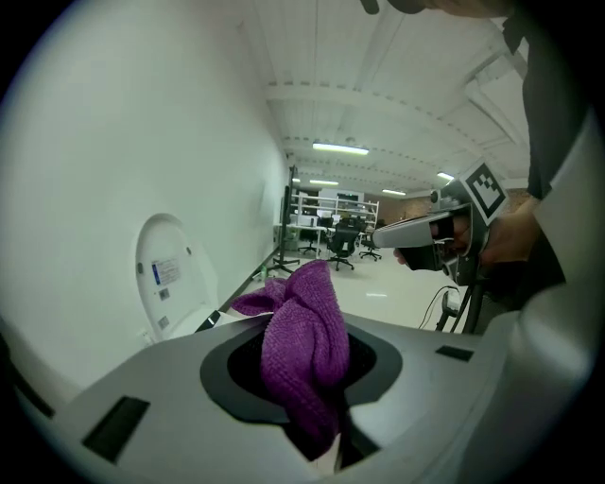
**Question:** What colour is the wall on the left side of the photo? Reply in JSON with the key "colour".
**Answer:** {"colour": "white"}

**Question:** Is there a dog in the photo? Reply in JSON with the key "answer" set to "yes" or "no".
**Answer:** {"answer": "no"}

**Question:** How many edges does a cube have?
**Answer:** Twelve edges

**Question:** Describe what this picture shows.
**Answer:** A fisheye view of a bright office-like room shows a bunched purple cloth at the gripper in the foreground, a person holding a device with a square black-and-white marker on the right, and chairs and shelves in the background.

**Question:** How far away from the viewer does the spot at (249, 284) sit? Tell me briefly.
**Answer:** Its depth is about 74.7 inches.

